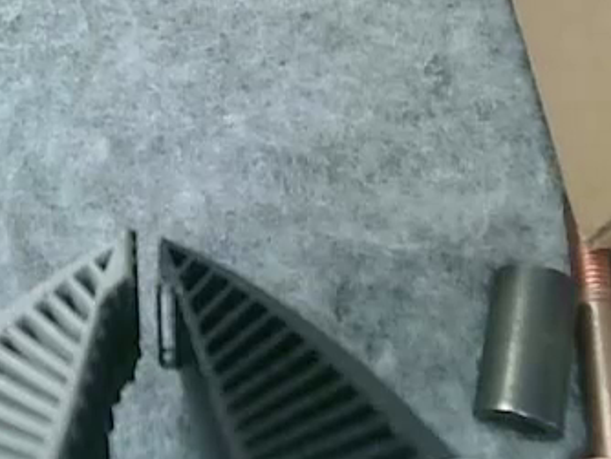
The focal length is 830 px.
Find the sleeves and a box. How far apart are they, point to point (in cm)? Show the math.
Sleeves: at (525, 346), depth: about 16.1 cm
Box: at (600, 57), depth: about 17.5 cm
Offset in the image plane: about 6.1 cm
Depth offset = 17.5 - 16.1 = 1.4 cm
Total distance = sqrt(offset in the image plane^2 + depth offset^2) = sqrt(6.1^2 + 1.4^2) = 6.3 cm
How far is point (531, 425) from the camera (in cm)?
15.9
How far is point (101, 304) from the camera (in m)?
0.11
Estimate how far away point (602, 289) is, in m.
0.17
